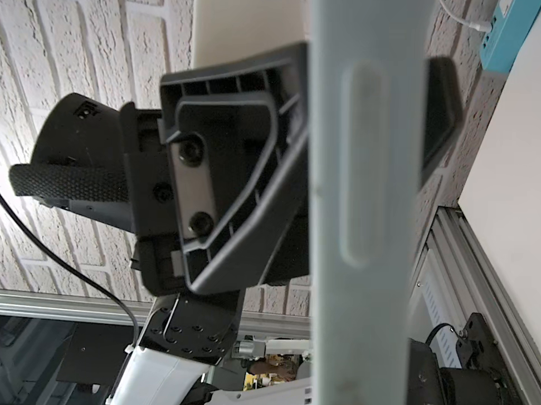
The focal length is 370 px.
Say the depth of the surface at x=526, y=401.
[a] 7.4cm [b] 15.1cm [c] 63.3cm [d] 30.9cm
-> [d]
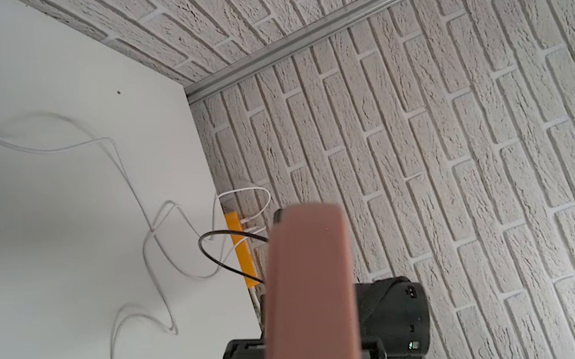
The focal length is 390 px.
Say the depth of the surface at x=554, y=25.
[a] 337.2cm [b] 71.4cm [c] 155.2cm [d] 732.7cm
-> [b]
